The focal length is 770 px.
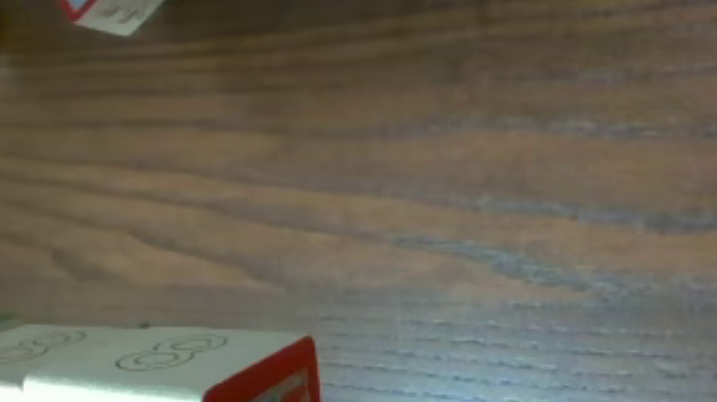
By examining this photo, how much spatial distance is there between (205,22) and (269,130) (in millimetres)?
48

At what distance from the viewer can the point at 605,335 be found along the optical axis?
0.227 m

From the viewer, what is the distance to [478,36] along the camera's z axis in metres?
0.239

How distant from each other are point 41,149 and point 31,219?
0.030 meters

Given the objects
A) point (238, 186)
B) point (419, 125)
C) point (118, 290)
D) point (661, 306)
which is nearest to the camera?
point (661, 306)

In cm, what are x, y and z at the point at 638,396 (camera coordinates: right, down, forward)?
(7.8, 5.5, 22.5)

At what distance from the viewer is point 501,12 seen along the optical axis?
236 millimetres

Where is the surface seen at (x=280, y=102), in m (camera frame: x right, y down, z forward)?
(-0.028, -0.034, 0.264)

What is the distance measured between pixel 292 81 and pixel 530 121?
81mm

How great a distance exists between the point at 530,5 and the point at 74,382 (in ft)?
0.597

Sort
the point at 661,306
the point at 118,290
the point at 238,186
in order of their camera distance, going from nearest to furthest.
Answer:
the point at 661,306
the point at 238,186
the point at 118,290

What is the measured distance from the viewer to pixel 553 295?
232 millimetres

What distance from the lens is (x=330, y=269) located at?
0.259 m

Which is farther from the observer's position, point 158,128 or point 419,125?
point 158,128

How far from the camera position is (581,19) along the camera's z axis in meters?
0.228

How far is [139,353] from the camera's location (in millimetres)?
109

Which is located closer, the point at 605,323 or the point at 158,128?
the point at 605,323

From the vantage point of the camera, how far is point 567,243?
0.757 feet

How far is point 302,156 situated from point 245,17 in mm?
54

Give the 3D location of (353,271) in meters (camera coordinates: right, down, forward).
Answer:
(-0.002, 0.023, 0.256)

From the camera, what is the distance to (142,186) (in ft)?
0.945

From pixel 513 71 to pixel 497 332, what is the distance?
79 mm

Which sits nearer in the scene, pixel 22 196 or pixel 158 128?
pixel 158 128
